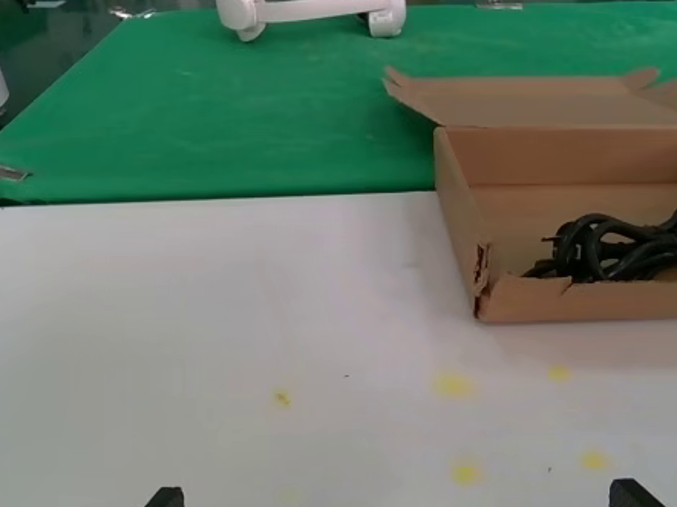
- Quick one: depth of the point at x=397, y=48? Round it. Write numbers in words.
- Thirty-five inches.
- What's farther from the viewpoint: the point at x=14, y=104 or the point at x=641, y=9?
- The point at x=14, y=104.
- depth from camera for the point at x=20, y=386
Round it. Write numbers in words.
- Fifteen inches.
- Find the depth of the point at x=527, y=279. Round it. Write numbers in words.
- Fourteen inches.
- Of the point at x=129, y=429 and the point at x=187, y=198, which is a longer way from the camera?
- The point at x=187, y=198.
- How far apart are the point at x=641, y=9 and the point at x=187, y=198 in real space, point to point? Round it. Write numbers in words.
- Thirty-three inches.
